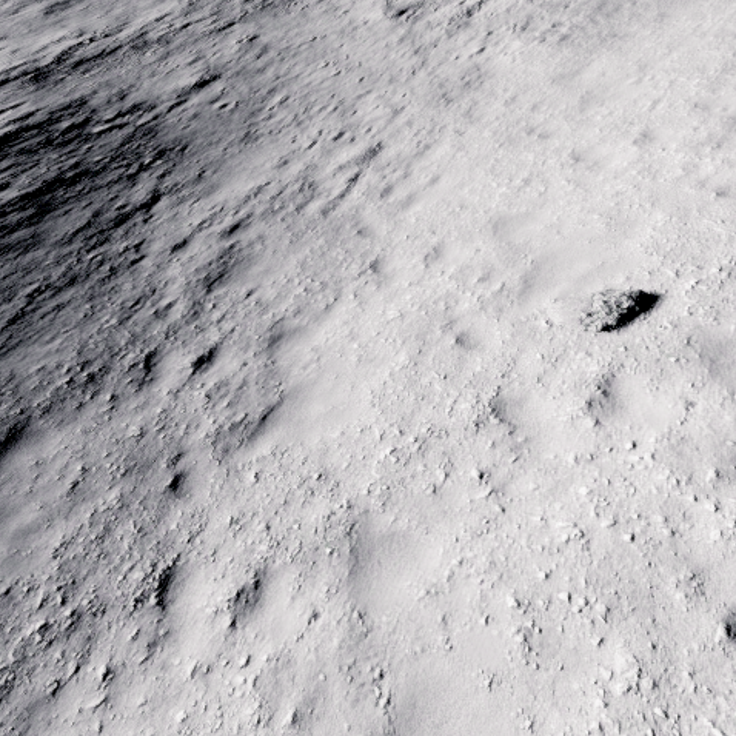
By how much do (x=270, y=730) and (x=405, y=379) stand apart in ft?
12.8

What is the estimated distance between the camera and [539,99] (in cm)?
1099

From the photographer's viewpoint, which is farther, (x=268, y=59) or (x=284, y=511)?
(x=268, y=59)

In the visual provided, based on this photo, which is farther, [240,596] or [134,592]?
[134,592]

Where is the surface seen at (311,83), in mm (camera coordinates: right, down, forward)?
(-1804, -9386, 16518)

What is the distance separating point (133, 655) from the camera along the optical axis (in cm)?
494

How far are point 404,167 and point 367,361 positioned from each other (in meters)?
6.14

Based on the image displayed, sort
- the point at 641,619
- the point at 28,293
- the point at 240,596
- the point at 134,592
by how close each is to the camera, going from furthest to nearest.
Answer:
1. the point at 28,293
2. the point at 134,592
3. the point at 240,596
4. the point at 641,619

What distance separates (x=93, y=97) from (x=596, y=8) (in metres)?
17.6

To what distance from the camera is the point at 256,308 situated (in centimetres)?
876

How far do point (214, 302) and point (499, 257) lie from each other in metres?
5.12

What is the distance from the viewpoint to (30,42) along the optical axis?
88.0 feet

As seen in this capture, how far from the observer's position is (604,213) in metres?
7.31

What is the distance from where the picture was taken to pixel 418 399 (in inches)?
240

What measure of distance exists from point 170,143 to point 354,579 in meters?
14.8

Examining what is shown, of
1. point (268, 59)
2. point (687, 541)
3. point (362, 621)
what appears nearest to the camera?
point (687, 541)

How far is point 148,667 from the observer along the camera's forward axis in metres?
4.80

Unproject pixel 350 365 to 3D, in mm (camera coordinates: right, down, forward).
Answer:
(-230, -29, 7028)

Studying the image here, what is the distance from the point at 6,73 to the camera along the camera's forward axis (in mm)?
23214

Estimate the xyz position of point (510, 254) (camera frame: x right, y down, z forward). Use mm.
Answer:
(2222, -1746, 7522)

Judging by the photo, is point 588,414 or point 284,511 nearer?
point 588,414

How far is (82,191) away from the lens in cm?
1366

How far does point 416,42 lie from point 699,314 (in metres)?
15.6
